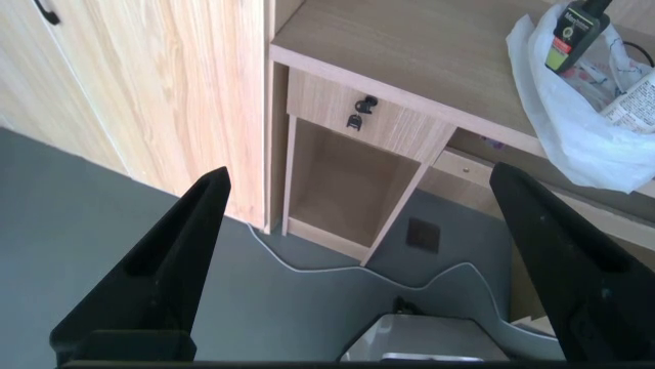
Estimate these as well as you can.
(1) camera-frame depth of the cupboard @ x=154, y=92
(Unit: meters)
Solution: about 0.660 m
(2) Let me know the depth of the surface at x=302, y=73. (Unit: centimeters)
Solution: about 52.7 cm
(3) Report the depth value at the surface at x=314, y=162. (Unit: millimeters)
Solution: about 1019 mm
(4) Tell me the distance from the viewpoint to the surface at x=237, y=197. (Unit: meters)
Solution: about 0.887 m
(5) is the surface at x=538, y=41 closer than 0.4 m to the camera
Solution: no
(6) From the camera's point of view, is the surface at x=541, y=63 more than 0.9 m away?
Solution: no
